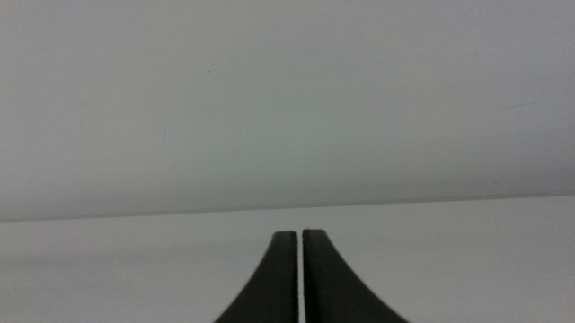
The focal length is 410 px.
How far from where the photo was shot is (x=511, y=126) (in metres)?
0.627

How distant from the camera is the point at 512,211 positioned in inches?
22.06

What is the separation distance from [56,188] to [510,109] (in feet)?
2.373

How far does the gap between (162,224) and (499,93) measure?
53.0 centimetres

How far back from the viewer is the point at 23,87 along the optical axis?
603 mm

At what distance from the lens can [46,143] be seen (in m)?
0.634

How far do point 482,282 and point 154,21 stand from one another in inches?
20.75

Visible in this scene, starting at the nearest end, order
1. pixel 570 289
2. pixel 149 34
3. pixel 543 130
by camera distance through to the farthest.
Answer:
1. pixel 570 289
2. pixel 149 34
3. pixel 543 130

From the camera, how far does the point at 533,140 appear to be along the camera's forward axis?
0.634 meters

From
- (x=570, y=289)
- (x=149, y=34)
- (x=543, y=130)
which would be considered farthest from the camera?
(x=543, y=130)

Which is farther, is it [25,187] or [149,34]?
[25,187]

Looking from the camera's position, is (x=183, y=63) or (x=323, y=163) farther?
(x=323, y=163)

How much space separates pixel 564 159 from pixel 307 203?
41.3 centimetres

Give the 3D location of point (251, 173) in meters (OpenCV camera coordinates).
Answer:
(-0.049, 0.016, 0.655)

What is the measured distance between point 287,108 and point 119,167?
0.932ft

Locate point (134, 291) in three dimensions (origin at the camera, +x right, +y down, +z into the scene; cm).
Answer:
(-16.2, 14.0, 44.8)

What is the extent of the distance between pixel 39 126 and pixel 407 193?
589 mm

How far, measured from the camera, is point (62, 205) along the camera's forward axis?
0.671 m

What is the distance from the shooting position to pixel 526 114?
62.0 cm

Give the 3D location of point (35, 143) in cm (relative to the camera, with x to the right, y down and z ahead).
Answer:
(-38.2, -3.2, 63.4)

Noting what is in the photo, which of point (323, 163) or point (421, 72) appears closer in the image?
point (421, 72)

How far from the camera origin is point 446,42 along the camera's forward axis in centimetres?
58.2

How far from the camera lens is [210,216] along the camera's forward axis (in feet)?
1.947
